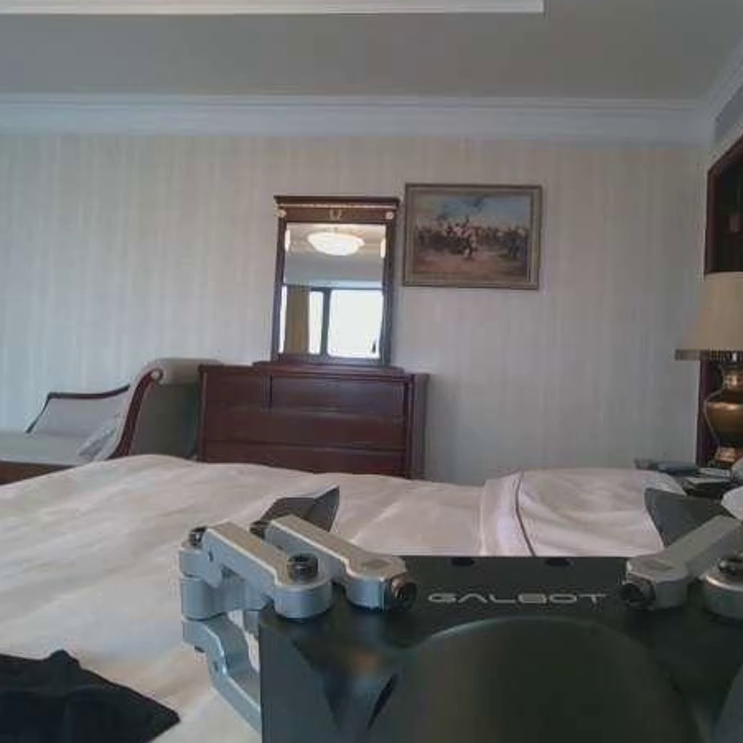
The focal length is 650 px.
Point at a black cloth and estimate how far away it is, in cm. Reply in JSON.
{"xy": [0, 697], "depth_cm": 59.1}
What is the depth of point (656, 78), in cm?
332.7
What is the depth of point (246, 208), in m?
3.80
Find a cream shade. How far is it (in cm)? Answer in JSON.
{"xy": [737, 322], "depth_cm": 224.3}
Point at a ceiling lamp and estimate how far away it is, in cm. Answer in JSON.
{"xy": [336, 244], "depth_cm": 373.3}
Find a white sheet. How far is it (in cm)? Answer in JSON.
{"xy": [63, 560], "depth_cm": 95.7}
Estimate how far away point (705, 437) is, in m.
3.44
